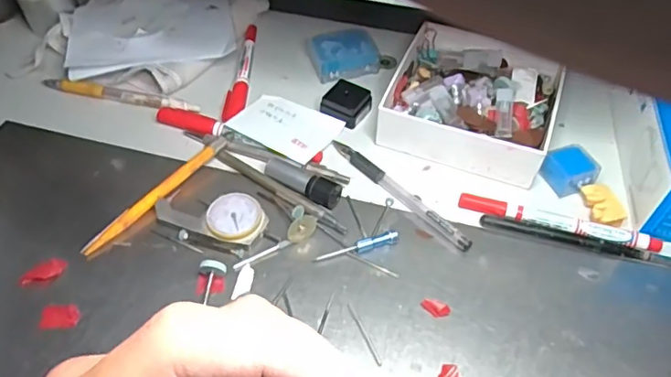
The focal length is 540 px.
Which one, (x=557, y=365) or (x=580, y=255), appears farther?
(x=580, y=255)

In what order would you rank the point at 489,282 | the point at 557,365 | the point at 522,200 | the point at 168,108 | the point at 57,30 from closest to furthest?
1. the point at 557,365
2. the point at 489,282
3. the point at 522,200
4. the point at 168,108
5. the point at 57,30

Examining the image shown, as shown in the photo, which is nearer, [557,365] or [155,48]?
[557,365]

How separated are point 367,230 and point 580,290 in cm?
14.4

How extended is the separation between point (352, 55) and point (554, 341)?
0.928 ft

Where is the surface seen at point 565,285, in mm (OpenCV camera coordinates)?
(150, 63, 353)

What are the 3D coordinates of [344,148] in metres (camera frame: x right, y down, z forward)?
(0.007, -0.031, 0.426)

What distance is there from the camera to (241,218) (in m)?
0.371

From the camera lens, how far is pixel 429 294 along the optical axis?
347 mm

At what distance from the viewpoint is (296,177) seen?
1.307ft

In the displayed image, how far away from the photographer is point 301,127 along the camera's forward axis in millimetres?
438

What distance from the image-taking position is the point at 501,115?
16.36 inches

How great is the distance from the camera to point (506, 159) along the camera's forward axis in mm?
395

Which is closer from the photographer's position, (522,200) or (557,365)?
(557,365)

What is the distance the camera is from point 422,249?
1.216 feet

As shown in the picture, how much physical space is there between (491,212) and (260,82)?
231 millimetres

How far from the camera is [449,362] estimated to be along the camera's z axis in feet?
1.040

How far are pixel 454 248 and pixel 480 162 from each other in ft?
0.248

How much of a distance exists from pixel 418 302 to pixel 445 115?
156 millimetres

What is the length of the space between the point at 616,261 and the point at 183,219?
0.295 meters

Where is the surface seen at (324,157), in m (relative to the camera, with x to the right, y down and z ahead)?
(-0.008, -0.024, 0.419)

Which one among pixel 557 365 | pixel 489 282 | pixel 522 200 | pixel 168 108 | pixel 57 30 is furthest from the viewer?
pixel 57 30

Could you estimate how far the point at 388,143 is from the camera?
0.430 metres
